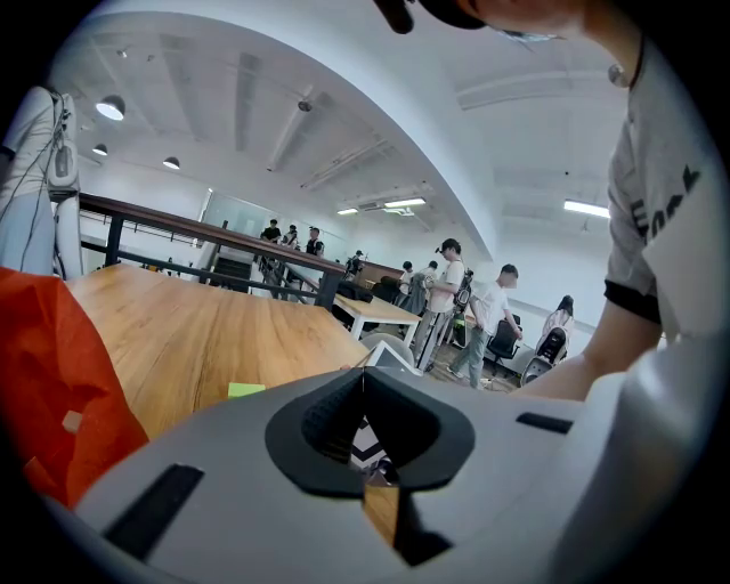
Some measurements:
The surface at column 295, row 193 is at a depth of 5.43 metres.
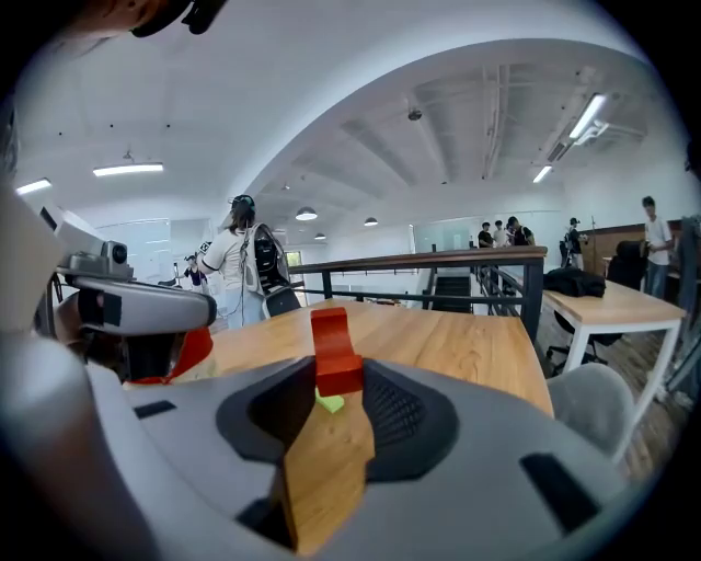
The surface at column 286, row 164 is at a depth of 1.55 metres.
